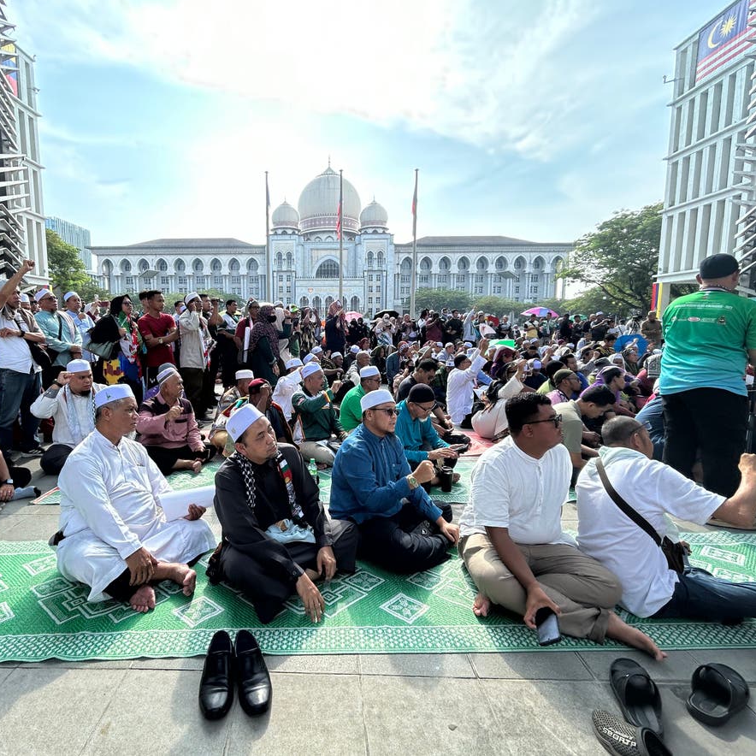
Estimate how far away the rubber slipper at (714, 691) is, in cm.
193.7
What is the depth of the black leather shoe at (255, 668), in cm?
208.0
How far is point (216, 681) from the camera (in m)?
2.055
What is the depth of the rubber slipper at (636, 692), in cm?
191.8
